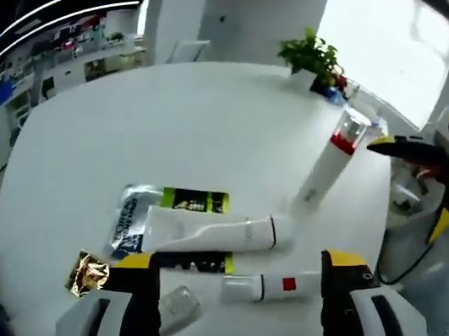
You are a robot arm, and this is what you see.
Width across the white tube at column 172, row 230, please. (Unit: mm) roughly 43 millimetres
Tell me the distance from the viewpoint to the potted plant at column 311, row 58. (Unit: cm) roughly 69.5 centimetres
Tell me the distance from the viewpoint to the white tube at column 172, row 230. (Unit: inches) roughly 7.4 inches
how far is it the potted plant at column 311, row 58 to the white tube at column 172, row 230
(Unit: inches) roughly 37.3 inches
